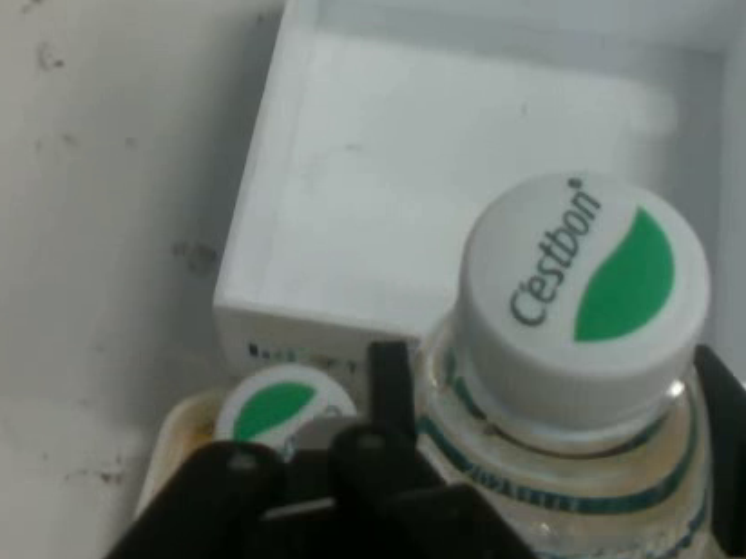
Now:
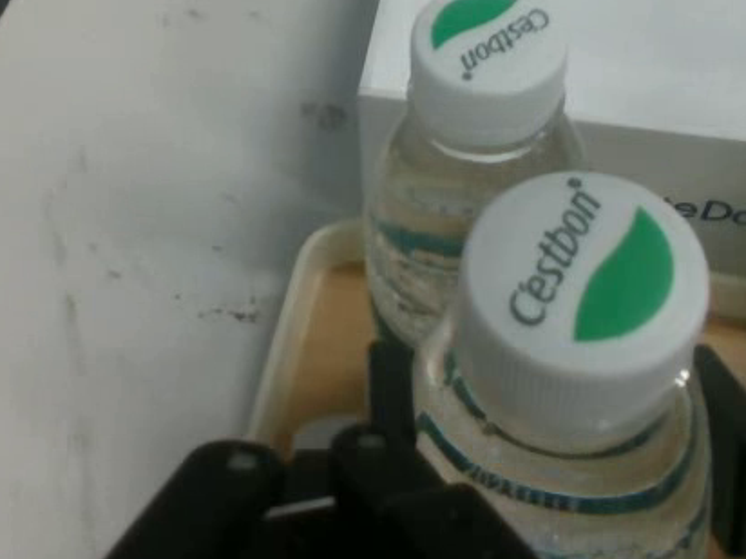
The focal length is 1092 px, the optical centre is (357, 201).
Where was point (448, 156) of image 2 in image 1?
hidden
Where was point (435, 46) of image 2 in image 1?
hidden
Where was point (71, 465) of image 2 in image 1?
out of view
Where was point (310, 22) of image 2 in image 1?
[184, 151]
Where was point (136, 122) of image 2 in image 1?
[8, 262]
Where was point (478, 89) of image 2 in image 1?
hidden
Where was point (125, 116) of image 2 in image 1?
out of view
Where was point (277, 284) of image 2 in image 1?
[143, 445]
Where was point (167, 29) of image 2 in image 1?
[41, 157]
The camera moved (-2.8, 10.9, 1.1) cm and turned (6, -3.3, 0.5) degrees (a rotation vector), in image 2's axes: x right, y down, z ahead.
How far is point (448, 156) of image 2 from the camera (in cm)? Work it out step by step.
In image 1: hidden, so can't triangulate
Depth ≈ 22.9 cm
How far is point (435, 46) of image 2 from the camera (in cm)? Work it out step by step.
In image 1: hidden, so can't triangulate
Depth ≈ 21.8 cm
